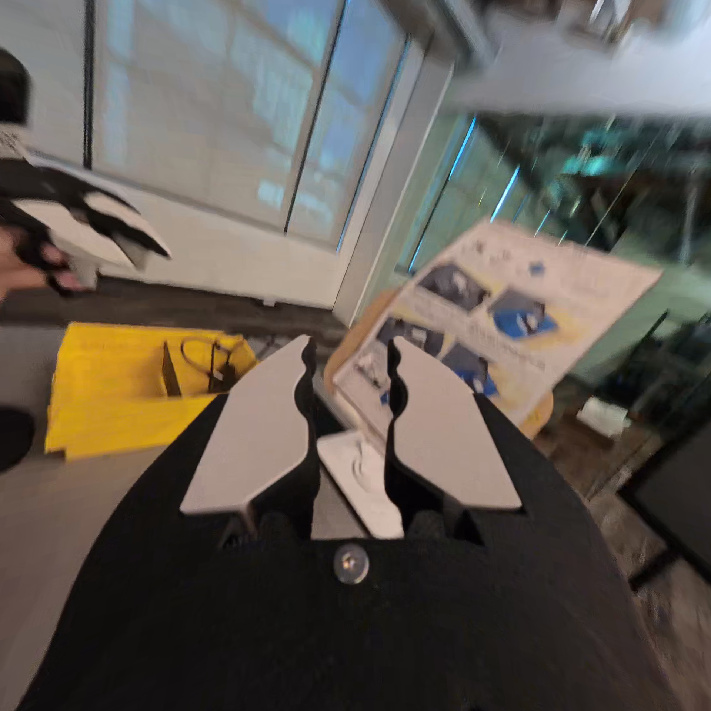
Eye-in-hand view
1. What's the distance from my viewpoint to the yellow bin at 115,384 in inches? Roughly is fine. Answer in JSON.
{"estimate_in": 21}
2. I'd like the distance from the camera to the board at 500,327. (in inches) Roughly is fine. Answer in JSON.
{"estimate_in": 17}
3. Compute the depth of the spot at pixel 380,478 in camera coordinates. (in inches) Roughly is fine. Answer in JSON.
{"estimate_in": 23}
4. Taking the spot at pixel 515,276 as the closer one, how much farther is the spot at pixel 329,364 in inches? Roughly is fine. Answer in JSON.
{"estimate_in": 5}
